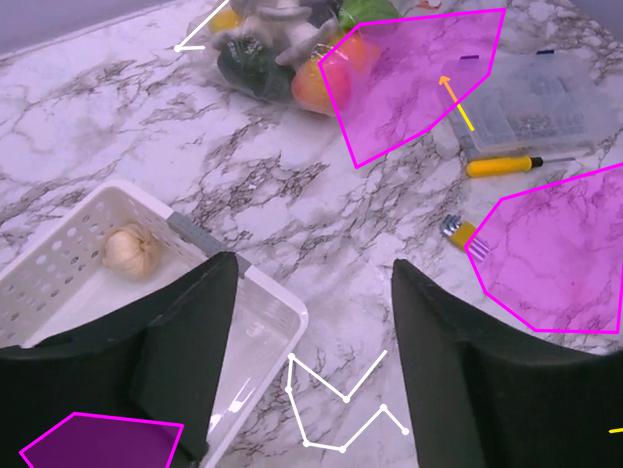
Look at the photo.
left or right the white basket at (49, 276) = left
